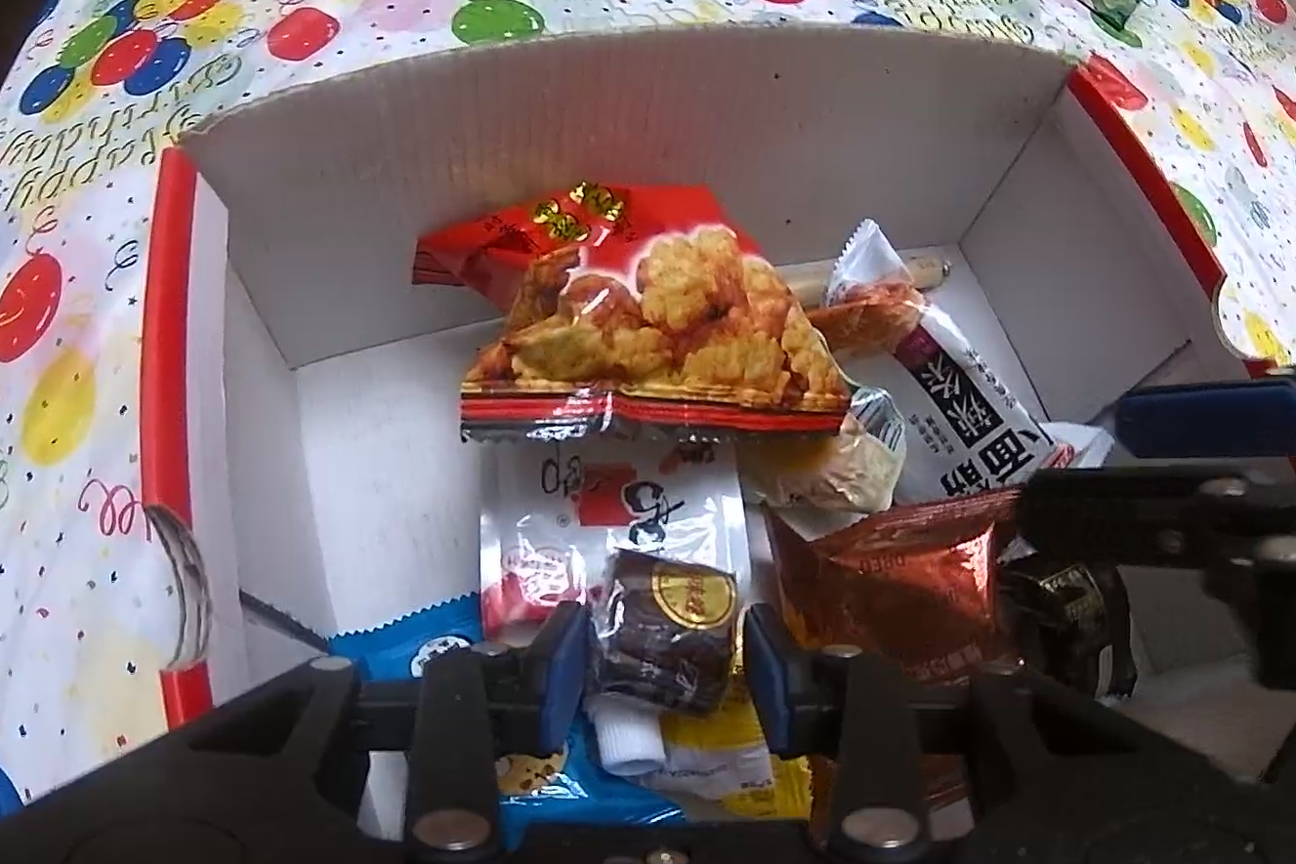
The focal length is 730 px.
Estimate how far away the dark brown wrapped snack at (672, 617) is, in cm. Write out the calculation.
Physical span ≈ 3.2 cm
Opposite edges: (657, 705), (683, 562)
Span in the image = sqrt((683 - 657)^2 + (705 - 562)^2) = 145 px
Depth = focal length * physical span / span in the image = 730 * 3.2 / 145 = 16.1 cm
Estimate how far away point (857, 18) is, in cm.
35.4
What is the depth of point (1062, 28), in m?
0.385
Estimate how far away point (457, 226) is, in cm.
19.5
